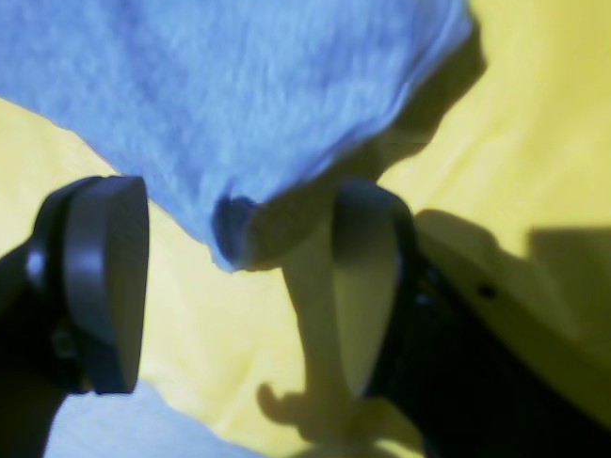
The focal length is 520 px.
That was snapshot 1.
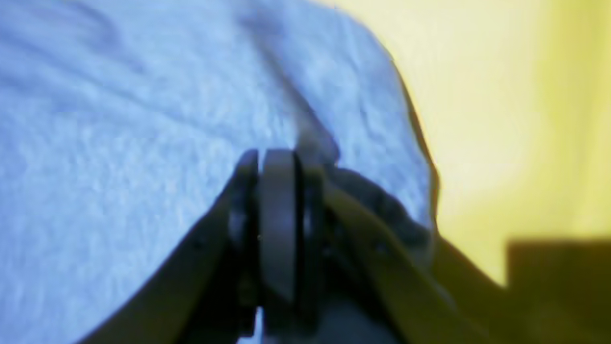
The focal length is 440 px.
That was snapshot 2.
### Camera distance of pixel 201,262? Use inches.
3.1

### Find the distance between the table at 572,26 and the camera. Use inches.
5.9

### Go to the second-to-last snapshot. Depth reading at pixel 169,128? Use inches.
7.3

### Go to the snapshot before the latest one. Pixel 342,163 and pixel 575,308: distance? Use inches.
3.6

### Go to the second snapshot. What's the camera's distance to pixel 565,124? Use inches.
5.7

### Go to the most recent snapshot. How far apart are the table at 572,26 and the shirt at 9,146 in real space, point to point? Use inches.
8.5

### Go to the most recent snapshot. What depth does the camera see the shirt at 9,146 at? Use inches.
7.1

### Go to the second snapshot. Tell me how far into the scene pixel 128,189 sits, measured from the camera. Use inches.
6.4

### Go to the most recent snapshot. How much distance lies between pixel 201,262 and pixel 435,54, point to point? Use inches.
4.6

